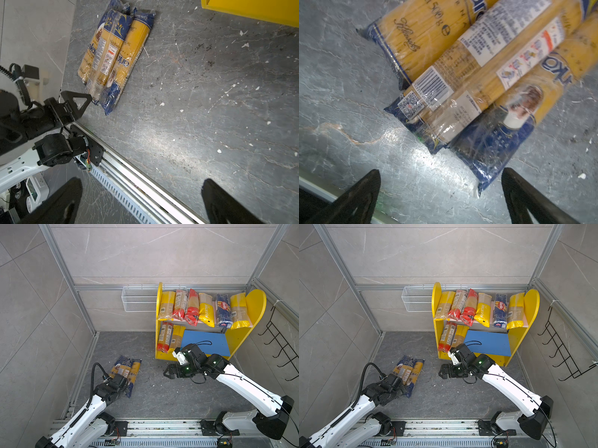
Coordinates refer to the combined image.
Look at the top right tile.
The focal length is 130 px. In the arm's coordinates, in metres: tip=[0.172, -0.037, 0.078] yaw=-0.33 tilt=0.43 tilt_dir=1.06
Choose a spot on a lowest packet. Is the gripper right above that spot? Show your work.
Lowest packet: pixel (491, 147)
Where the gripper would land: (436, 152)
Gap right in the picture ≈ 0.060 m
Gap up in the picture ≈ 0.007 m
Picture right, in the arm's axes = (cos(yaw), sin(yaw)) = (cos(-0.33), sin(-0.33)) = (0.946, -0.324)
Picture up, in the arm's axes = (-sin(yaw), cos(yaw)) = (0.324, 0.946)
Move = gap right * picture right + gap up * picture up = 0.060 * (0.946, -0.324) + 0.007 * (0.324, 0.946) = (0.059, -0.013) m
Goal = tip + move = (0.172, -0.037) + (0.059, -0.013) = (0.231, -0.050) m
Length of the move = sqrt(0.059^2 + (-0.013)^2) = 0.060 m
Lined up (within 0.02 m)? 0.060 >= 0.02, so no
